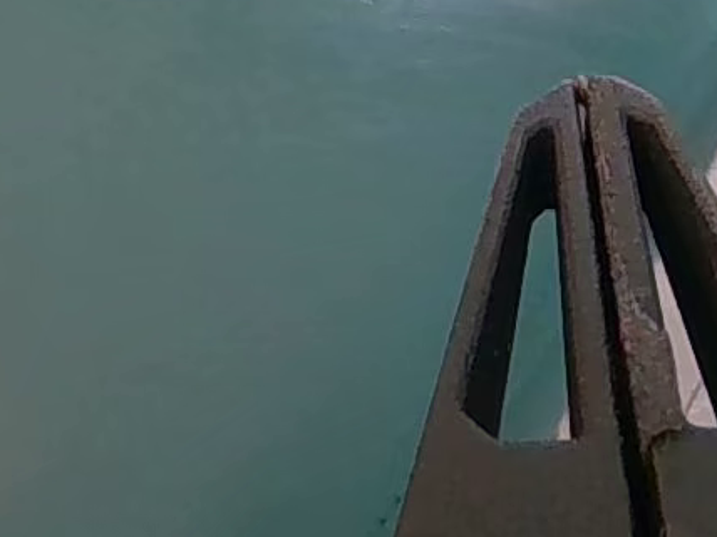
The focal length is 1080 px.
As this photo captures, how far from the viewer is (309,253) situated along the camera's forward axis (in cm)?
18.9

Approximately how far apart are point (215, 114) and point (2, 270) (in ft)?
0.167

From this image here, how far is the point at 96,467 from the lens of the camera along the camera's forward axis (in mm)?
160

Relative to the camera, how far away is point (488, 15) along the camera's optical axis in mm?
241

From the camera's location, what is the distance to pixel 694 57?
0.242 metres

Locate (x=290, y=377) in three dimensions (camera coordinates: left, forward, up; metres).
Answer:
(0.009, 0.171, -0.016)

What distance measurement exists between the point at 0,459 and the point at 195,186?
0.060 metres

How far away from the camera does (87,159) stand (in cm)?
20.5

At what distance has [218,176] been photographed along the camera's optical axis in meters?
0.202

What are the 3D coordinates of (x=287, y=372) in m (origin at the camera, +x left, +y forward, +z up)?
(0.010, 0.172, -0.015)

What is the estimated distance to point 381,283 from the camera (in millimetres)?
184

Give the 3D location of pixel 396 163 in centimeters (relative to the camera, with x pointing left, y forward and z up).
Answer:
(-0.8, 20.6, 2.0)

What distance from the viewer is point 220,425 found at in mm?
165

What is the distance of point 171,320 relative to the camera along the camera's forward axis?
0.179 m

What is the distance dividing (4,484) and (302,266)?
5.7 centimetres
